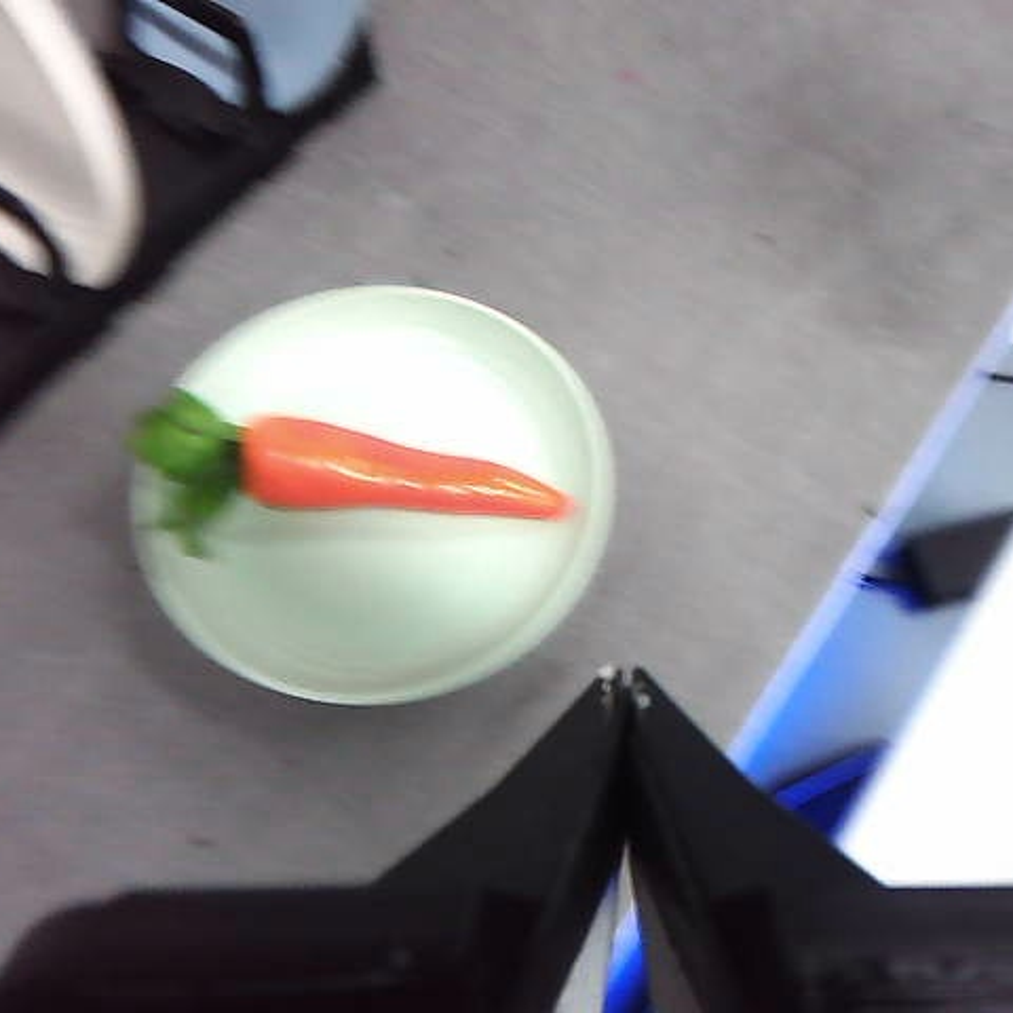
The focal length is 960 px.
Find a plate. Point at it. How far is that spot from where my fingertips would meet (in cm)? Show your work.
Where the fingertips would meet: pixel (622, 701), depth ≈ 13.3 cm
Plate: pixel (338, 606), depth ≈ 41.8 cm
Forward = object depth - fingertip depth = 41.8 - 13.3 = 28.5 cm
Right of the fingertips ≈ -12.4 cm
Down from the fingertips ≈ 1.6 cm
Distance = sqrt(forward^2 + right^2 + down^2) = sqrt(28.5^2 + (-12.4)^2 + 1.6^2) = 31.1 cm
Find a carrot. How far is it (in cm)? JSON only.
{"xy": [285, 463], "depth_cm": 39.9}
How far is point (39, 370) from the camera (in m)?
0.451
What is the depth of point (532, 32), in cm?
56.6
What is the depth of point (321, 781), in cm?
39.1
